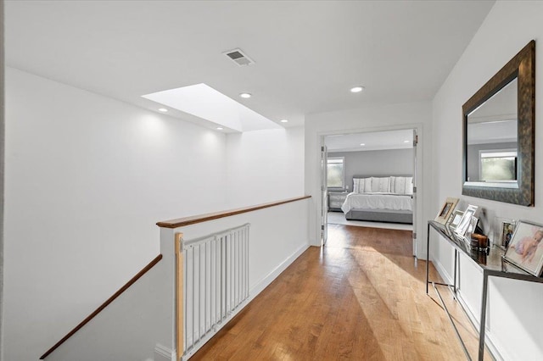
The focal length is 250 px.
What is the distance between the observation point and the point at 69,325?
308 cm

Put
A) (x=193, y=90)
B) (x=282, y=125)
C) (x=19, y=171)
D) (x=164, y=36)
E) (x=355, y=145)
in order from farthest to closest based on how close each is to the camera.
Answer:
1. (x=355, y=145)
2. (x=282, y=125)
3. (x=193, y=90)
4. (x=19, y=171)
5. (x=164, y=36)

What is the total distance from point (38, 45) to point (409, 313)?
160 inches

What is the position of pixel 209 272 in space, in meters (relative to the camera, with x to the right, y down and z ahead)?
(-0.46, 0.68, 1.85)

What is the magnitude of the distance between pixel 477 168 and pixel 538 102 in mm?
818

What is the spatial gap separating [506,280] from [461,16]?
1.83 meters

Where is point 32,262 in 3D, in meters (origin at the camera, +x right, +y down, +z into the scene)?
(-2.61, 0.89, 2.73)

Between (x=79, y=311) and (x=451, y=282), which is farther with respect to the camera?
(x=79, y=311)

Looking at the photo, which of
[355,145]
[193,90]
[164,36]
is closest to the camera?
[164,36]

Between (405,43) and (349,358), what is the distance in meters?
2.52

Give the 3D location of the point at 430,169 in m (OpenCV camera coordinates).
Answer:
(2.34, -0.17, 3.68)

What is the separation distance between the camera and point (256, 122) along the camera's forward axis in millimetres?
5547

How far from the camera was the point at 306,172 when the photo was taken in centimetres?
456

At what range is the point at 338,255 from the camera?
3973mm

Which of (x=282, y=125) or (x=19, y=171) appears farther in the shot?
(x=282, y=125)

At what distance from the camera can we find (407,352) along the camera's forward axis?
5.80 feet

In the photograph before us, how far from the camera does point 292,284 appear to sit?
290 cm

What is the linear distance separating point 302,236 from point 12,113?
3932mm

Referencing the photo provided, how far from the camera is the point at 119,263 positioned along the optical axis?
3576 millimetres

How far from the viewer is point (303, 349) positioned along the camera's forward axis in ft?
5.95

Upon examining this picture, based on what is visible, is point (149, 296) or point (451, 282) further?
point (451, 282)

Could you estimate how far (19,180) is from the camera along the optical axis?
104 inches

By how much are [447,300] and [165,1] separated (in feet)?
11.5
